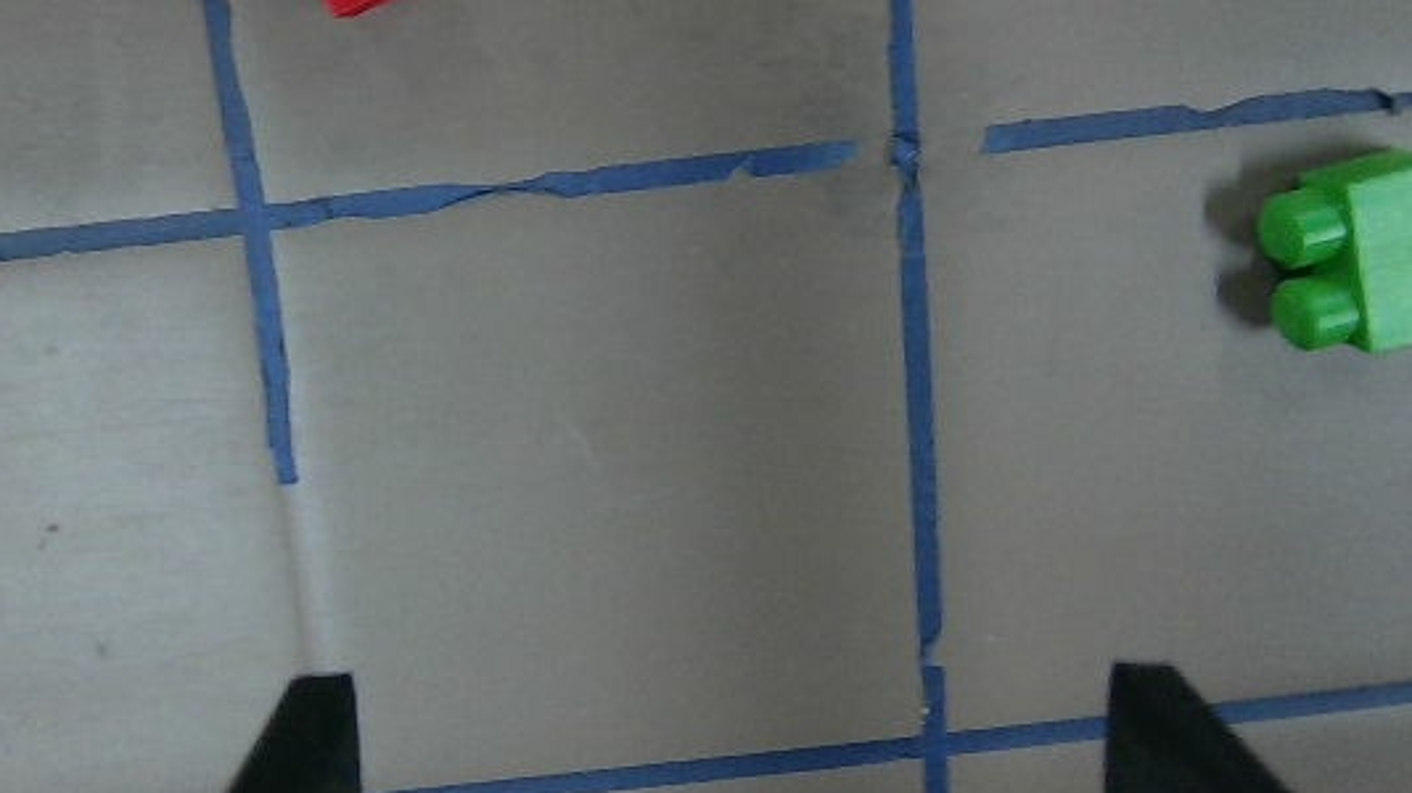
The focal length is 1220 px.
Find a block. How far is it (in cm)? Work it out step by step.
Pixel: (1365, 239)
Opposite edges: (1351, 161), (1376, 349)
Size in the image = sqrt((1376 - 1351)**2 + (349 - 161)**2) = 190 px
True size ~ 6.7 cm
Depth = focal length * true size / size in the image = 1220 * 6.7 / 190 = 43.0 cm
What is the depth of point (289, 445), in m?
0.461
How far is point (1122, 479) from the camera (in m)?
0.471
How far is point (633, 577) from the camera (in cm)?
47.4
